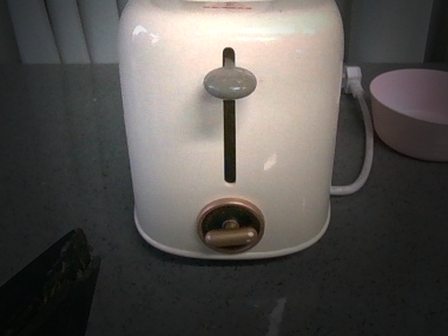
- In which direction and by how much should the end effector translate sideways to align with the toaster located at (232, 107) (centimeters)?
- left by 1.0 centimeters
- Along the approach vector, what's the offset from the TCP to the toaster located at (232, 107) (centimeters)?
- around 13.1 centimeters
